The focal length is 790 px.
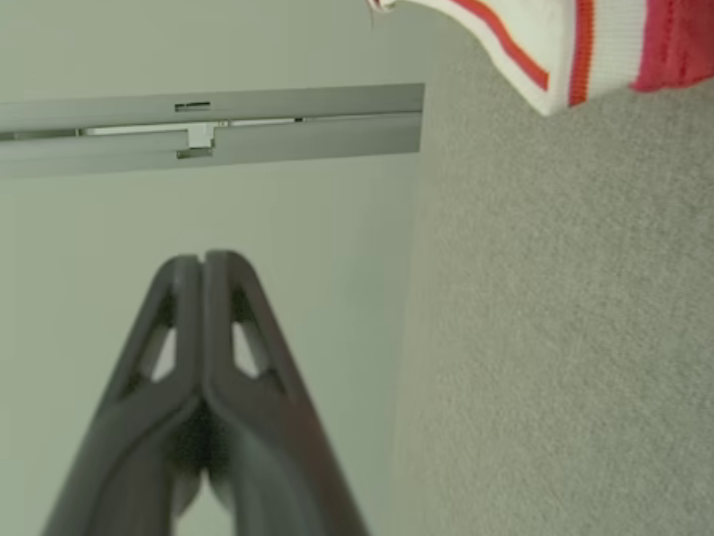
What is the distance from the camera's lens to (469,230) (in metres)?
0.302

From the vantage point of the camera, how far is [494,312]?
288mm

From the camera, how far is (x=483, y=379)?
0.307 metres

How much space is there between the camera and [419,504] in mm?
412

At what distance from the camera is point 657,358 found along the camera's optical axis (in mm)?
210

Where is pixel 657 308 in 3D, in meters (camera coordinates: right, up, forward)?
(0.068, -0.009, 0.207)

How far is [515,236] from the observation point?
267 mm

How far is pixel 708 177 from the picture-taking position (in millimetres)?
185

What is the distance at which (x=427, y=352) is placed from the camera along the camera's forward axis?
1.199 feet

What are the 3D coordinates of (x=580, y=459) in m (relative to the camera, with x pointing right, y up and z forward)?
(0.061, -0.054, 0.247)

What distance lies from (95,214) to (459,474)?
1.292 ft

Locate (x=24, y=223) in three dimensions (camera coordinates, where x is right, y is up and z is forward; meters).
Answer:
(-0.268, 0.035, 0.603)

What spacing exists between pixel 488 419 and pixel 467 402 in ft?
0.059

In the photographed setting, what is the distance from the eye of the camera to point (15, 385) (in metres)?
0.639
